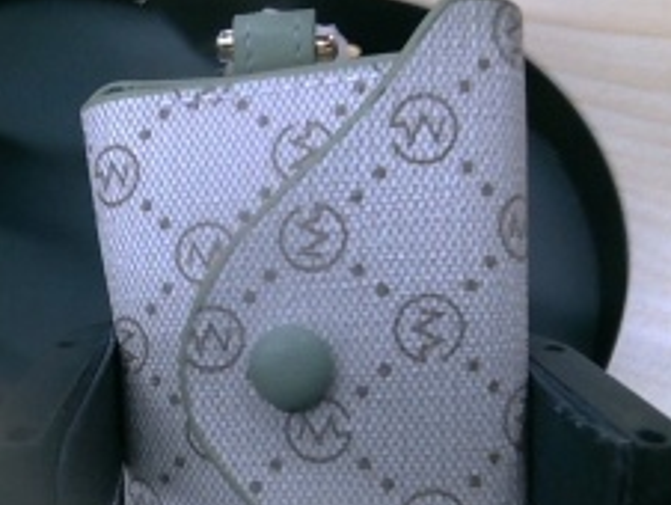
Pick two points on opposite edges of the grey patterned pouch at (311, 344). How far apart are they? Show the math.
True size ≈ 5.1 cm
Edge pixels: (124, 348), (525, 340)
Size in pixels = √((525 - 124)² + (348 - 340)²) = 401 px
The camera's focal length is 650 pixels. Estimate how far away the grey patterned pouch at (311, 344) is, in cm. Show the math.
Depth = focal length × true size / size in pixels = 650 × 5.1 / 401 = 8.3 cm
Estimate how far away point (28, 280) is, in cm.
22.8
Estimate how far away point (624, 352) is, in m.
0.16
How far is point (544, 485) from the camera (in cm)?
8.0
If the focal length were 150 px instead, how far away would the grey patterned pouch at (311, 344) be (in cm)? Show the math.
Depth = focal length × true size / size in pixels = 150 × 5.1 / 401 = 1.9 cm
